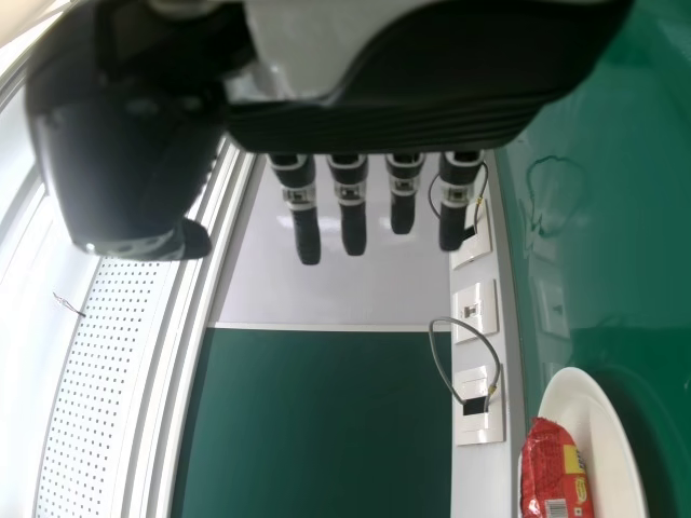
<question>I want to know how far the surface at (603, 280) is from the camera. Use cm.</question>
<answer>24.6 centimetres</answer>
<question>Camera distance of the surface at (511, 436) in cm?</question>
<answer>42.5 centimetres</answer>
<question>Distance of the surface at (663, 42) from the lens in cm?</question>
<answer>15.0 centimetres</answer>
